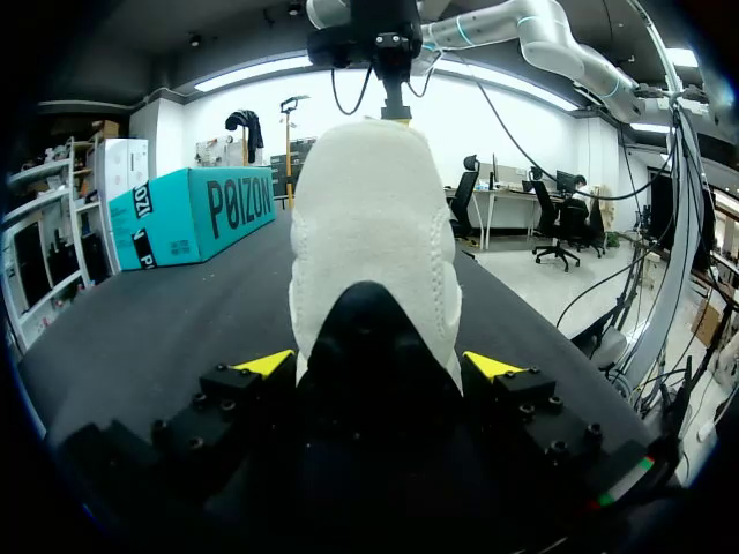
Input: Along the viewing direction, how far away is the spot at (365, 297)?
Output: 0.067m
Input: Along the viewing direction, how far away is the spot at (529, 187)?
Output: 2.971m
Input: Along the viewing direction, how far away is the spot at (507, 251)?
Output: 2.774m
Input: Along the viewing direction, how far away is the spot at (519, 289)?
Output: 1.809m
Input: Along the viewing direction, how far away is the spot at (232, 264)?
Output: 0.311m
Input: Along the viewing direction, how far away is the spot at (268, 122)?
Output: 2.644m
